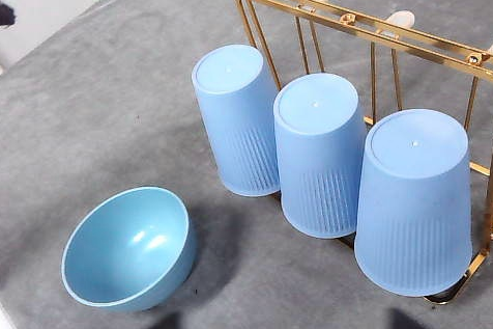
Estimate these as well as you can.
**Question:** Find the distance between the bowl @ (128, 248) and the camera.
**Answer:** 0.453 metres.

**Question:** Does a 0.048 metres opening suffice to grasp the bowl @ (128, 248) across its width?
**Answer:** No.

